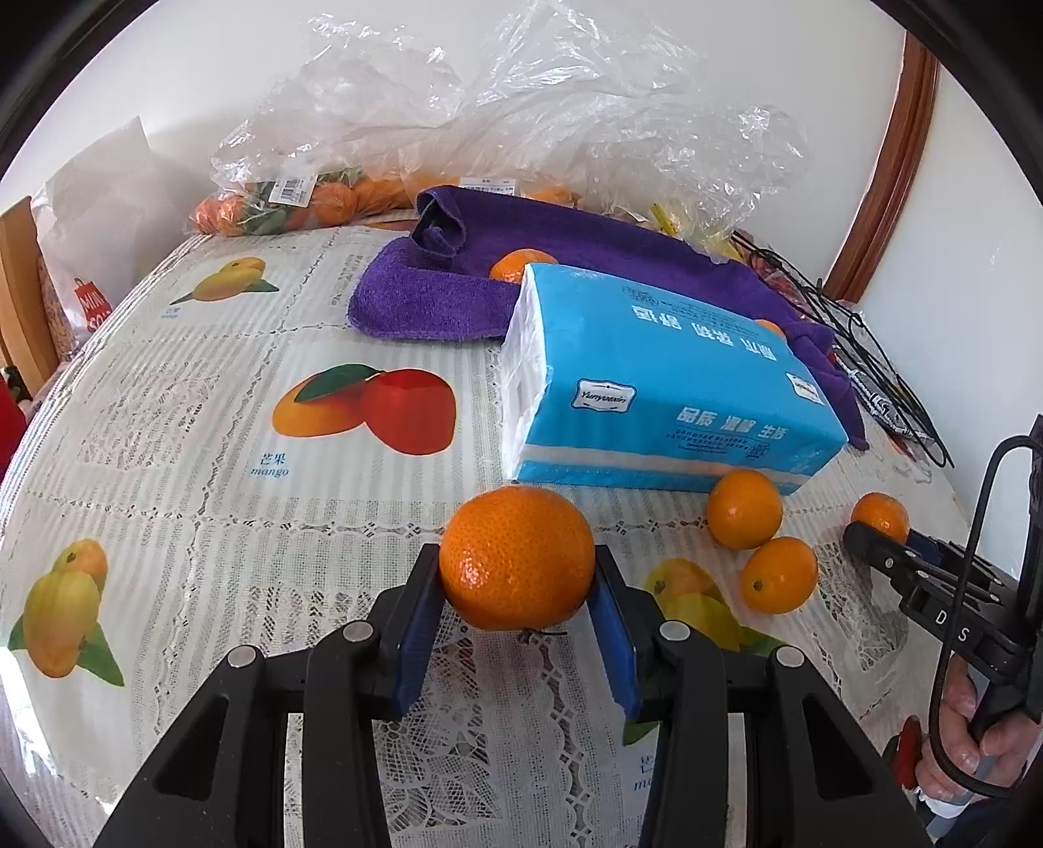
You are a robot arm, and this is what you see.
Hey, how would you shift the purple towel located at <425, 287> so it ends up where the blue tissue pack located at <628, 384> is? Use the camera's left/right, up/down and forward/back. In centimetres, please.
right 7.8; down 5.9; back 6.1
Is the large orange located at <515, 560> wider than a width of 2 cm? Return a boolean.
true
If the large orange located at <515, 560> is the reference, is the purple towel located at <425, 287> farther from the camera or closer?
farther
